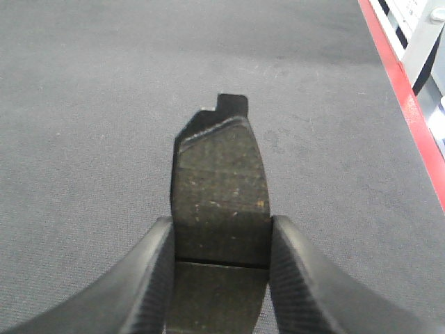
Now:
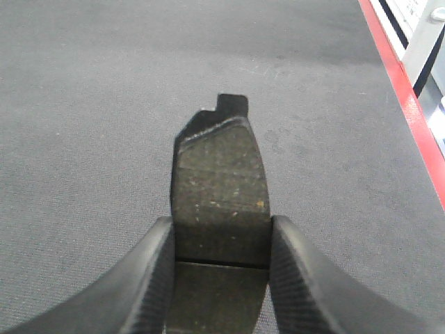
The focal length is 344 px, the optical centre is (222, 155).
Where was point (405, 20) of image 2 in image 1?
[404, 20]
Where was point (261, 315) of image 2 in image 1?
[261, 314]
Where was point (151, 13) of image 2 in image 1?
[151, 13]
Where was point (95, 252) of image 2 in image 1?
[95, 252]
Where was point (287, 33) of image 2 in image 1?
[287, 33]
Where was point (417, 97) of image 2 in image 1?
[416, 97]
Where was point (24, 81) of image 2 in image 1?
[25, 81]
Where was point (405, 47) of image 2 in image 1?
[405, 48]
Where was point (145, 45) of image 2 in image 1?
[145, 45]
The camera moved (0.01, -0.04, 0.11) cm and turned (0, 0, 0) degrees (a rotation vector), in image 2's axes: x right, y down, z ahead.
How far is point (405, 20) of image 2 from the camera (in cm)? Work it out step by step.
In image 1: (404, 20)
Lens distortion: small
Without the rotation = (404, 20) rotated by (0, 0, 0) degrees = (404, 20)
Shift in x = 404 - 405 = -1 px, too small to triangulate
Depth by eye: about 66.2 cm
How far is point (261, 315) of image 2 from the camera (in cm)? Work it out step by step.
In image 1: (261, 314)
Lens distortion: small
Without the rotation = (261, 314) rotated by (0, 0, 0) degrees = (261, 314)
Shift in y = 314 - 315 = -1 px, too small to triangulate
Depth by eye: about 29.3 cm
